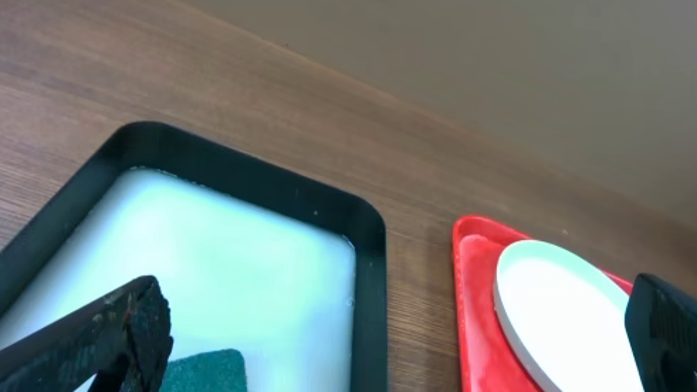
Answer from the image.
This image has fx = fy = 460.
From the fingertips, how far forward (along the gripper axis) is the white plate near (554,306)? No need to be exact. Around 0.23 m to go.
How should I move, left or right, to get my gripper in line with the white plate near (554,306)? Right, that's it.
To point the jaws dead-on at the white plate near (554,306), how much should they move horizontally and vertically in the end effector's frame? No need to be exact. Move the gripper 0.14 m right and 0.24 m down.
